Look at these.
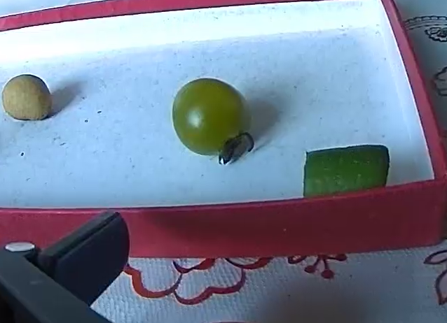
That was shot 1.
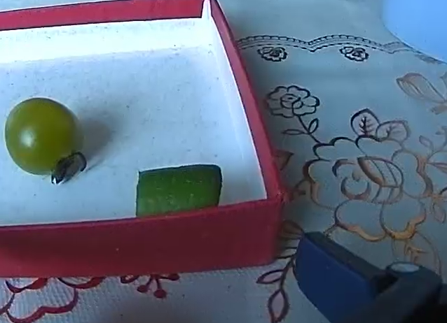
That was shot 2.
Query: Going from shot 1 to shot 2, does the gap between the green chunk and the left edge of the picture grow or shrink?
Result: shrink
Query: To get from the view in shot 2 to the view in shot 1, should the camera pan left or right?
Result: left
